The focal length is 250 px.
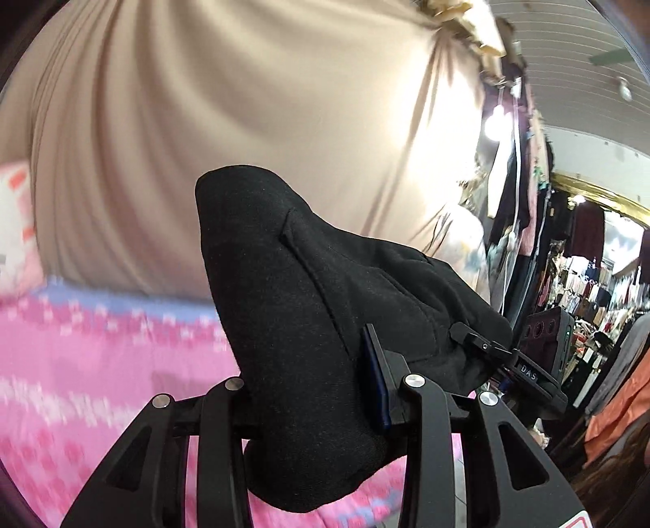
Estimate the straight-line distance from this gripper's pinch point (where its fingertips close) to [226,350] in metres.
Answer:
0.452

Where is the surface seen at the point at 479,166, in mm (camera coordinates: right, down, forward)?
(687, -474, 890)

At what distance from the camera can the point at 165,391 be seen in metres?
0.322

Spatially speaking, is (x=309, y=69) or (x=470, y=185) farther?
(x=470, y=185)

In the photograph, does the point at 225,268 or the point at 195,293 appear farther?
the point at 195,293

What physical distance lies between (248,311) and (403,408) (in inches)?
2.53

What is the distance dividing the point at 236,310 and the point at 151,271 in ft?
2.074

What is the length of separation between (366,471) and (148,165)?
1.988 feet

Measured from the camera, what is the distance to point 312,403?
0.075m

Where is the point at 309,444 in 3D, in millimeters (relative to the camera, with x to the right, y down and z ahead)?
(-5, 55, 66)

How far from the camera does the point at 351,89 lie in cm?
52.9

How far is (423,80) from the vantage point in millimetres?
619

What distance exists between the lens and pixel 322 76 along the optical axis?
0.472 m

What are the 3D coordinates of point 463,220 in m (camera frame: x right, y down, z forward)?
(0.529, -0.202, 0.844)

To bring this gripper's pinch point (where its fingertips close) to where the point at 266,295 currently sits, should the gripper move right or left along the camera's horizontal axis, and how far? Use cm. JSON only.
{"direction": "left", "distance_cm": 2.2}

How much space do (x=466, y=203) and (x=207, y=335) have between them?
3.479 ft

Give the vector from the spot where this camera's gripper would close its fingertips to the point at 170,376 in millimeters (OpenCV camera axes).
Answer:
(-278, 152, 229)

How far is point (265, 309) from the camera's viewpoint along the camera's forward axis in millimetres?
90

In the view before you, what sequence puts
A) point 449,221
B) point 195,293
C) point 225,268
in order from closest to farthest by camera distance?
point 225,268 < point 195,293 < point 449,221

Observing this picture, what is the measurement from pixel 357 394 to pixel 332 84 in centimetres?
66.2

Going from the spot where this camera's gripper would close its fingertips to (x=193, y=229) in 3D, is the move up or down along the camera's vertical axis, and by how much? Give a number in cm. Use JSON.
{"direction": "up", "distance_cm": 13.8}

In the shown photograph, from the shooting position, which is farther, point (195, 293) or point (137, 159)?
point (195, 293)

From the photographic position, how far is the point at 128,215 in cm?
44.6

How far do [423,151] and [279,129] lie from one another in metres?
0.527

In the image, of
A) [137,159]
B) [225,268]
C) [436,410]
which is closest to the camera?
[436,410]

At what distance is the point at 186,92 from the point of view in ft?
1.151

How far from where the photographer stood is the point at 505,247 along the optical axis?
82.1 centimetres
